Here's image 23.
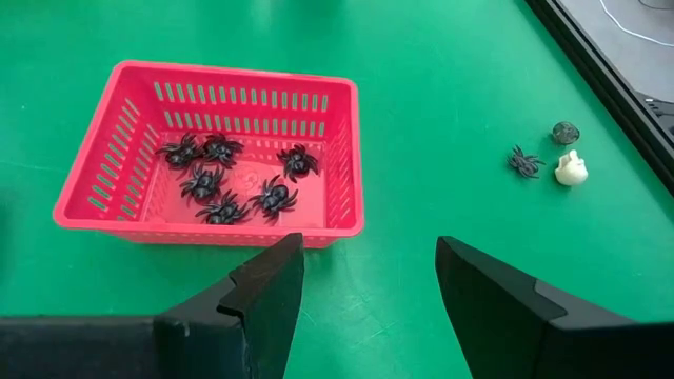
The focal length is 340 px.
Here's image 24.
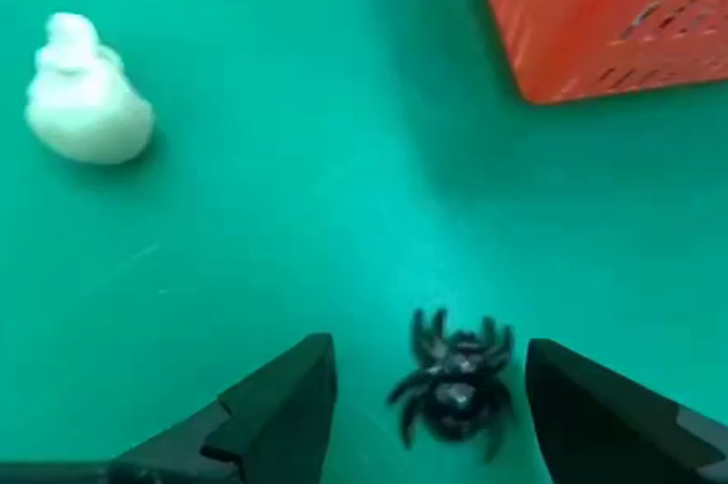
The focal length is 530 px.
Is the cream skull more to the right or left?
Left.

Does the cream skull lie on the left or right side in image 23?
Right.

